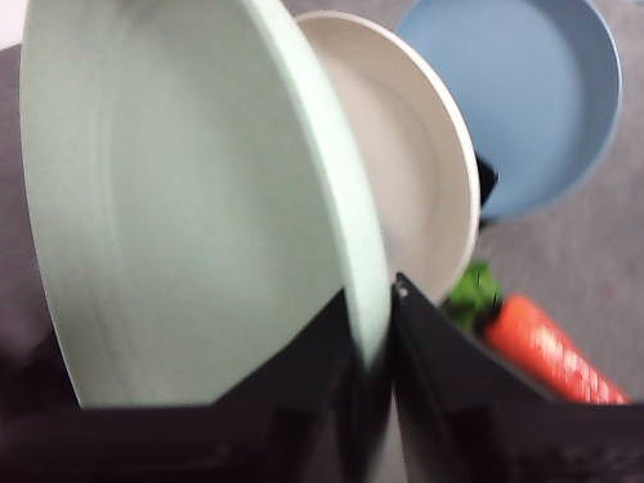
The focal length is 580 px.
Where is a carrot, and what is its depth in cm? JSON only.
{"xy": [522, 331], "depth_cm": 39.6}
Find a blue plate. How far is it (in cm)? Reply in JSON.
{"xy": [522, 52], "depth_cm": 47.1}
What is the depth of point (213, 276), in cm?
18.9
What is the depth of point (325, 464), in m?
0.077
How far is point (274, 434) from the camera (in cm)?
6.5
